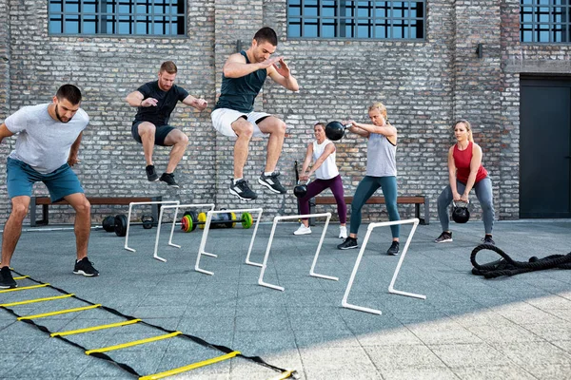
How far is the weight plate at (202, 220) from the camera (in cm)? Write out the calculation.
Edges: (202, 212), (200, 228)
True size ≈ 25.9 cm
Apparent size = √((202 - 200)² + (228 - 212)²) = 16 px
Focal length ≈ 550 px
Distance from the camera = focal length × true size / apparent size = 550 × 25.9 / 16 = 890.3 cm
